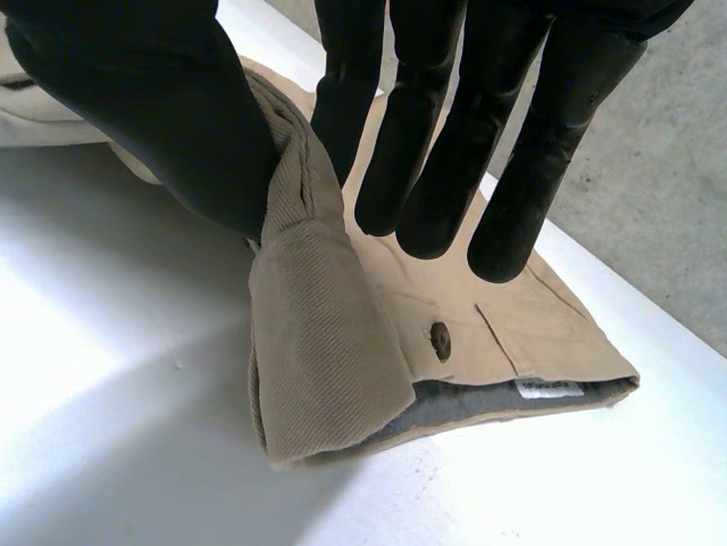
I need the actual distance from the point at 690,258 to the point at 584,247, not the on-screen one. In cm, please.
13.1 centimetres
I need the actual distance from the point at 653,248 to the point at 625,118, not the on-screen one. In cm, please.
18.3 centimetres
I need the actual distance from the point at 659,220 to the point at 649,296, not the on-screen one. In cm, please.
11.0 centimetres
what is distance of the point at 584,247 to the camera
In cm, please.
66.4 centimetres
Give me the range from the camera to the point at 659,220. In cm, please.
60.7 centimetres
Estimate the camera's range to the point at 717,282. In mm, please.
590 millimetres
